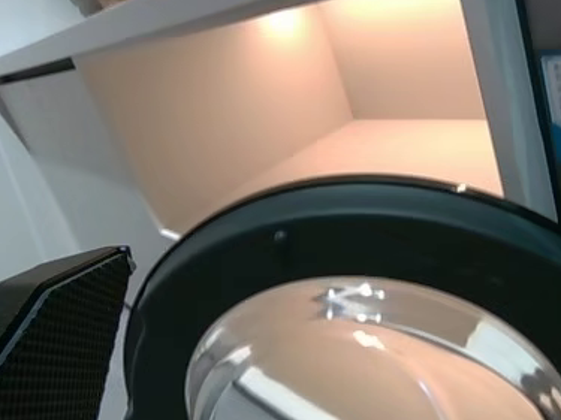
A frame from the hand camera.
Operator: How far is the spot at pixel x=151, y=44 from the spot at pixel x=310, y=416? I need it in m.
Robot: 0.45
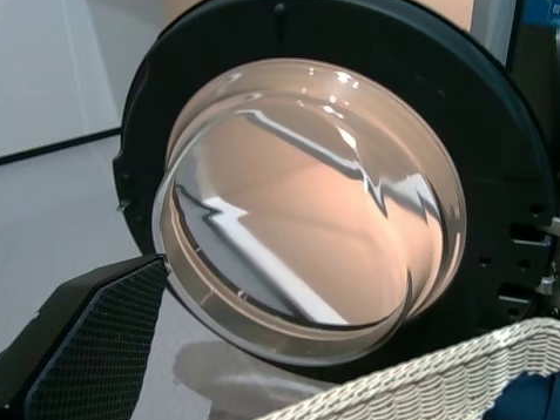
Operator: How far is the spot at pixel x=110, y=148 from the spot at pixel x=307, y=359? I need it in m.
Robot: 1.50
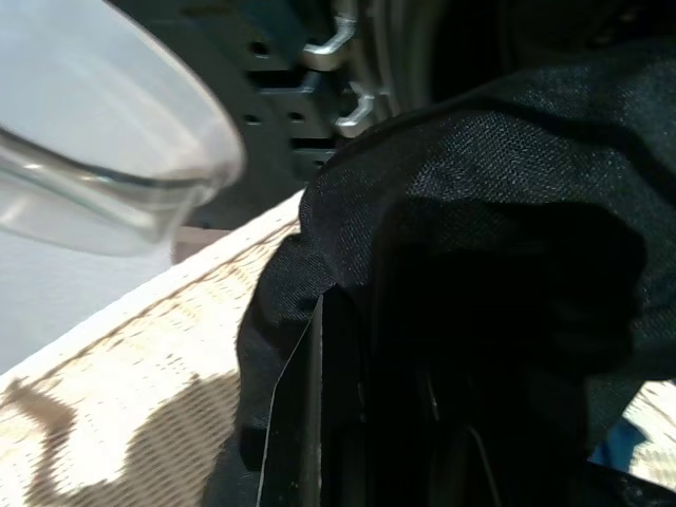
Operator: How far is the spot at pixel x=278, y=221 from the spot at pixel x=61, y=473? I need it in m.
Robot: 0.25
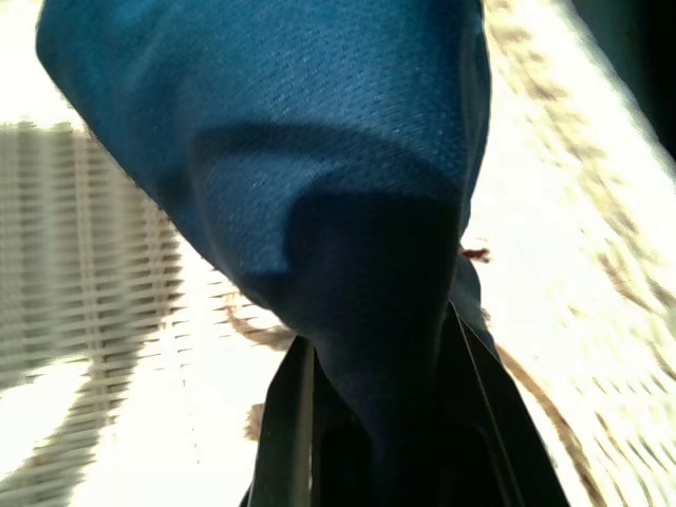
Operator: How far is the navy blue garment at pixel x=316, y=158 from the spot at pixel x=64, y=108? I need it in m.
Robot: 0.18
